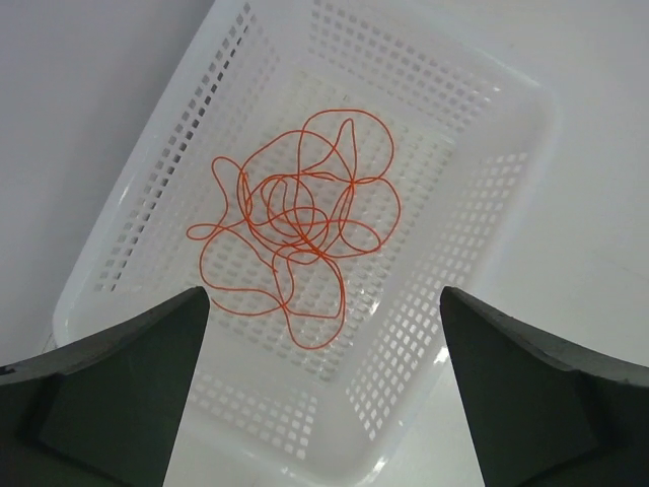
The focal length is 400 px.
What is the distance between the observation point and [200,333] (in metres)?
0.14

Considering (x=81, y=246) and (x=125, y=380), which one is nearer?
(x=125, y=380)

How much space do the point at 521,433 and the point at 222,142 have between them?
0.34 m

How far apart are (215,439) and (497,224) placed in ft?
0.84

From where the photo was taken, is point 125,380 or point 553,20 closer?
point 125,380

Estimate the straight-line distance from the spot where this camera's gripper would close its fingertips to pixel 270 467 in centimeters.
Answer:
19.8

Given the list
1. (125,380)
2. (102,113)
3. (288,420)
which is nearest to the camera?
(125,380)

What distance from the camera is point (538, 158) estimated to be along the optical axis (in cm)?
28.3

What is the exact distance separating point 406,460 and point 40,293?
390mm

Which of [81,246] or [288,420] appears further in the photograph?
[81,246]

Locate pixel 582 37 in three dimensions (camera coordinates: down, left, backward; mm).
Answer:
(-204, -246, -378)

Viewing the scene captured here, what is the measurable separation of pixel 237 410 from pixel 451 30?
0.32 meters

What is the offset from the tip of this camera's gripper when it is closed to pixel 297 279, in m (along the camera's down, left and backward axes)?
(0.011, 0.026, -0.233)

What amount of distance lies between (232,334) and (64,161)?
22.6 centimetres

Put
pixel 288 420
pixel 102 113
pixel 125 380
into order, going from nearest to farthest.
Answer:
pixel 125 380 → pixel 288 420 → pixel 102 113

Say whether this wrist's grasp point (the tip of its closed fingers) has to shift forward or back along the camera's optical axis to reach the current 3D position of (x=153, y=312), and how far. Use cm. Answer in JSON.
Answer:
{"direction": "back", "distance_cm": 3.5}

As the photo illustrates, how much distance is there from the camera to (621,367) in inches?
2.97

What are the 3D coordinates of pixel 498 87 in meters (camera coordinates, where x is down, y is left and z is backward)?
(-0.124, -0.132, -0.303)

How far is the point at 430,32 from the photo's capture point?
29.0 cm

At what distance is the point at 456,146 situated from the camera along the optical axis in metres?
0.38

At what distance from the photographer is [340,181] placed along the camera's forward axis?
380 mm

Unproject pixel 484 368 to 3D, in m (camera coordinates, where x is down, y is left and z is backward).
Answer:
(0.033, -0.043, -0.109)

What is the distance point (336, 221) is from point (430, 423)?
0.22 metres

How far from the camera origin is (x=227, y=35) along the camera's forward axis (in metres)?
0.29

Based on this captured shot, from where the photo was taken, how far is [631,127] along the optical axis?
0.38 metres

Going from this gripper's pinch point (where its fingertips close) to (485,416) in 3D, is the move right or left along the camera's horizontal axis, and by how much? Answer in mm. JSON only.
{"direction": "right", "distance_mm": 45}

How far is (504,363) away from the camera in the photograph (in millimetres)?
96
